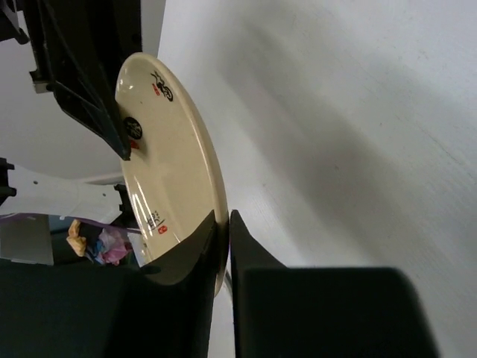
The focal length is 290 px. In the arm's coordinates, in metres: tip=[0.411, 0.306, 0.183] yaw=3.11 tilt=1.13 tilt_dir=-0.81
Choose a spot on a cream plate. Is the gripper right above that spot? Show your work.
Cream plate: pixel (173, 177)
Spot straight below the gripper: (399, 183)
Error right in the picture ≈ -0.064 m
Error up in the picture ≈ 0.011 m
Picture right, in the arm's axes = (cos(yaw), sin(yaw)) = (cos(3.11), sin(3.11)) = (-1.000, 0.032)
Picture up, in the arm's axes = (-sin(yaw), cos(yaw)) = (-0.032, -1.000)
Move = error right × picture right + error up × picture up = -0.064 × (-1.000, 0.032) + 0.011 × (-0.032, -1.000) = (0.064, -0.013) m
Target = tip + move = (0.411, 0.306) + (0.064, -0.013) = (0.475, 0.293) m
Distance to move = √(0.064² + (-0.013)²) = 0.065 m
Lined up (within 0.02 m)? 0.065 ≥ 0.02, so no
